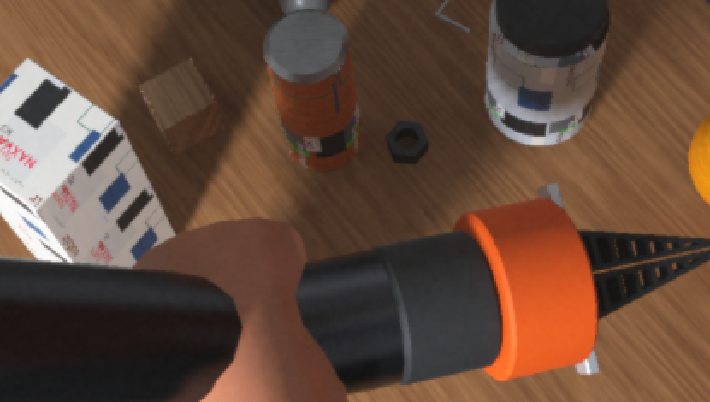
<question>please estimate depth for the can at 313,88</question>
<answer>0.767 m</answer>
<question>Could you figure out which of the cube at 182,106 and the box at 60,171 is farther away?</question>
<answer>the cube</answer>
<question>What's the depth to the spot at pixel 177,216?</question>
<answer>0.874 m</answer>
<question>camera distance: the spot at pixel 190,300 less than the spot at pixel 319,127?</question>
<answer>yes</answer>
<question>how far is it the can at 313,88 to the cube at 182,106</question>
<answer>0.133 m</answer>
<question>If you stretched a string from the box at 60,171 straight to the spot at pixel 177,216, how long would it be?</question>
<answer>0.191 m</answer>
